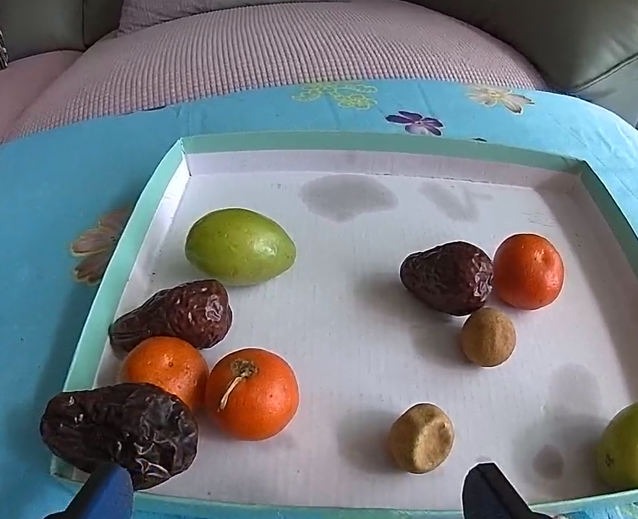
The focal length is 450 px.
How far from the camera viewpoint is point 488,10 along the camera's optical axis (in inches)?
25.42

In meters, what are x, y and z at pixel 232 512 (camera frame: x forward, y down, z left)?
(0.132, 0.086, 0.030)

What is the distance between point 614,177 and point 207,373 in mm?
368

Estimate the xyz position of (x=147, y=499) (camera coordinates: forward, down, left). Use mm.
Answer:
(129, 82, 60)

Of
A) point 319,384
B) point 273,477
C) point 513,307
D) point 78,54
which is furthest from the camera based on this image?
point 78,54

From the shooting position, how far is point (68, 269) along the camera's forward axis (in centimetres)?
24.6

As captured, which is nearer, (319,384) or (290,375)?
(290,375)

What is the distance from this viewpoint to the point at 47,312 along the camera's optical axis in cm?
22.0

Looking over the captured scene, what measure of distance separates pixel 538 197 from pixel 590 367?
145mm

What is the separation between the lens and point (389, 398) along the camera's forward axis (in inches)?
7.18

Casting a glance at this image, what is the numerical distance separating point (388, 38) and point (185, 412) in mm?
563

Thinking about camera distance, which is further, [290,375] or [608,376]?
[608,376]

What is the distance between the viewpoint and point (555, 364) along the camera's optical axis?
0.195 meters

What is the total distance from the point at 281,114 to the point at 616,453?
350 millimetres

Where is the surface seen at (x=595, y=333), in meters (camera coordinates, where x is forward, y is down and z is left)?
(0.209, 0.033, -0.154)

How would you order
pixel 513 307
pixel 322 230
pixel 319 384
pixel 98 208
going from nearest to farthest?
1. pixel 319 384
2. pixel 513 307
3. pixel 322 230
4. pixel 98 208

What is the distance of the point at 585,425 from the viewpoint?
0.560ft

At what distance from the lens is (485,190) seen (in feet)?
0.975

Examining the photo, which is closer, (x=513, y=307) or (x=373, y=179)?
(x=513, y=307)

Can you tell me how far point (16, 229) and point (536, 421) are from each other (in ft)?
1.175

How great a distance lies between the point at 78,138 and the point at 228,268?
10.98 inches

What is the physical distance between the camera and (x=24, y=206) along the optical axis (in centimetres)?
30.0

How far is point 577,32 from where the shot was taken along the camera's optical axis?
0.497 metres
